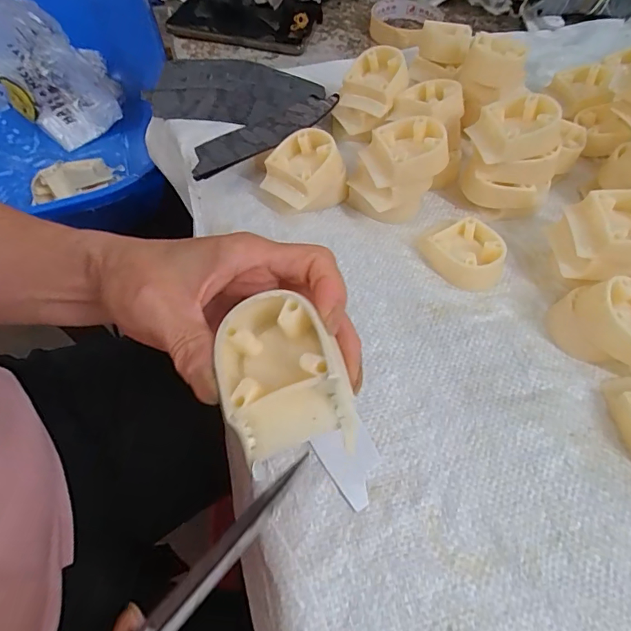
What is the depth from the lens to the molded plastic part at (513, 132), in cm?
32.7
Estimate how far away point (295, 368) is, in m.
0.17
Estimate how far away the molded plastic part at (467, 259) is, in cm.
32.2
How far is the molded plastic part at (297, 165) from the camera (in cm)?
34.7
